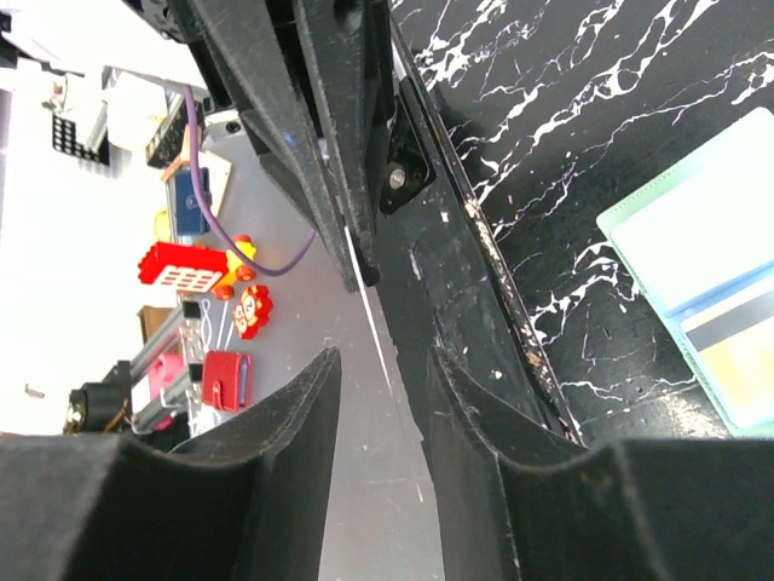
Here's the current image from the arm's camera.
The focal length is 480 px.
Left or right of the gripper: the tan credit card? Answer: I'd say right.
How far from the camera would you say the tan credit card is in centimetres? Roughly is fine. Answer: Depth: 26 centimetres.
